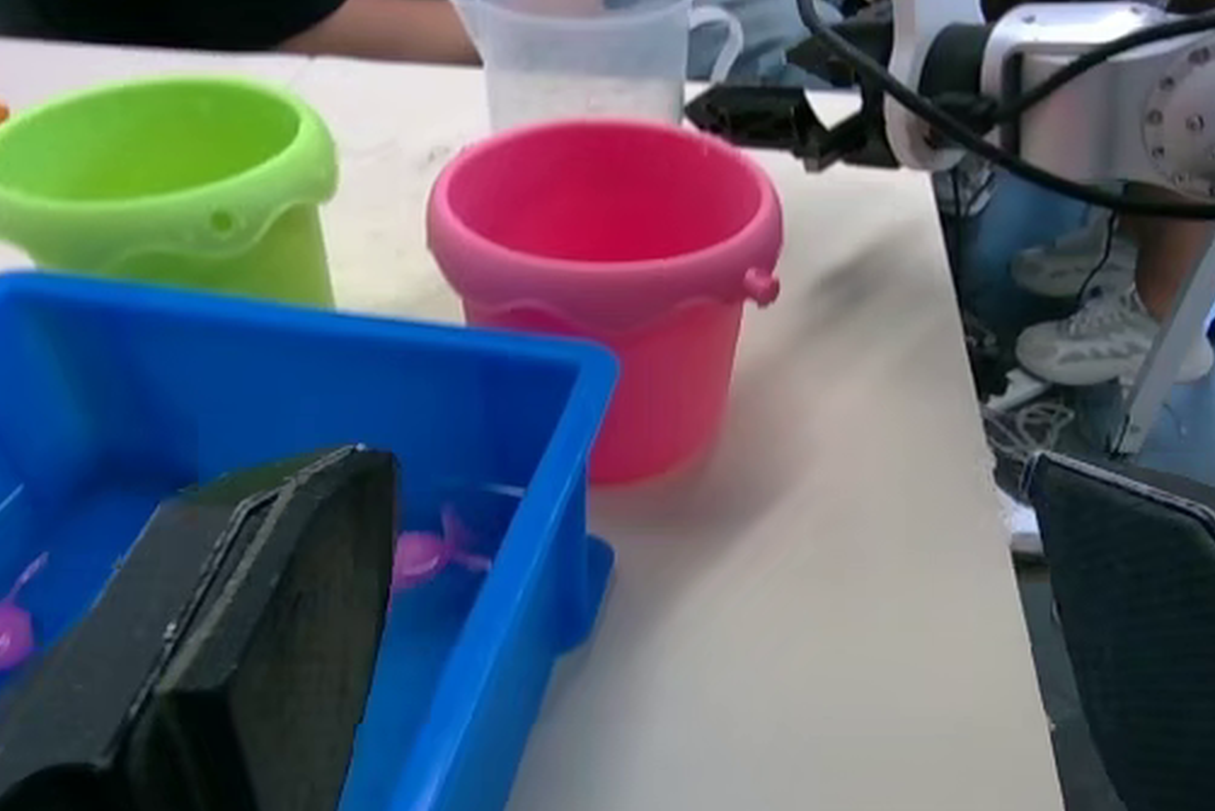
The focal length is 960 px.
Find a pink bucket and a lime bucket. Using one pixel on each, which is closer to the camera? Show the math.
Pink bucket: at (628, 238), depth ≈ 38.9 cm
Lime bucket: at (231, 216), depth ≈ 30.9 cm
Compare the depths: 30.9 < 38.9
Closer to the camera: lime bucket
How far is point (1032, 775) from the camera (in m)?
0.277
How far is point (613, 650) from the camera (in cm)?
30.3
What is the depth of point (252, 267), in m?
0.324
